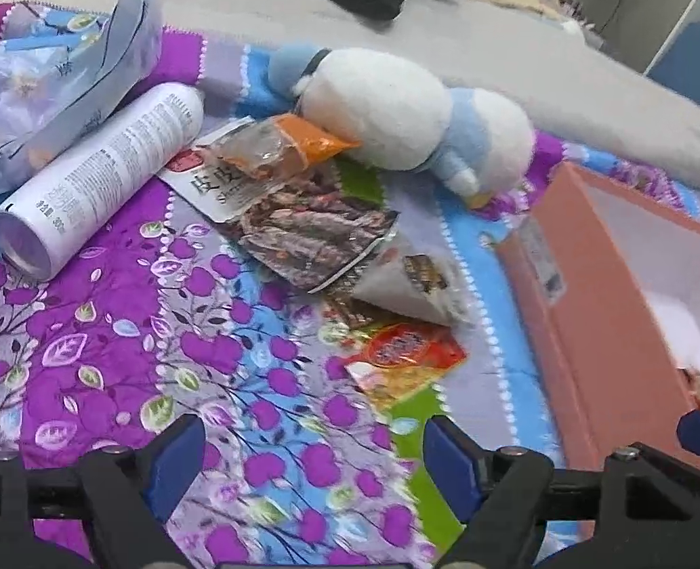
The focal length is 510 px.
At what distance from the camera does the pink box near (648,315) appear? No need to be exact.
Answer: 288 millimetres
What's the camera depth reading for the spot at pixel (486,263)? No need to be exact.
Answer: 440 millimetres
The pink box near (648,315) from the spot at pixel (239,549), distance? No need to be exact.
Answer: 279 millimetres
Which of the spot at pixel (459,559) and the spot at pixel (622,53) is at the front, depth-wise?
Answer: the spot at pixel (459,559)
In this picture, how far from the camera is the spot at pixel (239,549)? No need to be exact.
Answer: 219 millimetres
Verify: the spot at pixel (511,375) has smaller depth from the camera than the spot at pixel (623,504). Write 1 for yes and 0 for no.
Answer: 0
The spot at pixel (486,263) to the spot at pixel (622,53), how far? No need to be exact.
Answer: 1938 millimetres
